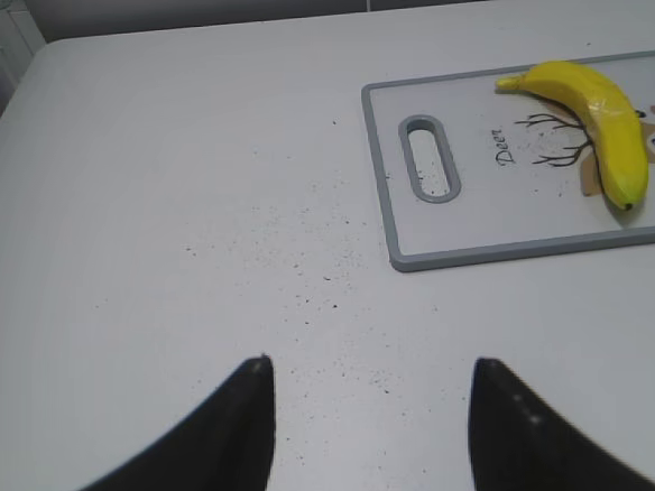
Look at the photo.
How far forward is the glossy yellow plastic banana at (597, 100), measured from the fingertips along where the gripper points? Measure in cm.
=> 37.5
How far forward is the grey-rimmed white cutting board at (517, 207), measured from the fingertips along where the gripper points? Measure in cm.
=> 31.6
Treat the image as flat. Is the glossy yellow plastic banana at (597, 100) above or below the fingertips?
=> above
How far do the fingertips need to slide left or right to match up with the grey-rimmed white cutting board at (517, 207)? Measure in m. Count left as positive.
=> -0.117
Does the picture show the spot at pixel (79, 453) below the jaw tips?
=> yes
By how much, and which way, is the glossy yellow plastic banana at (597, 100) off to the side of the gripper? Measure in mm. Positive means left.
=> -190
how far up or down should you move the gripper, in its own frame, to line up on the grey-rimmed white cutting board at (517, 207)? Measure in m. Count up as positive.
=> -0.046
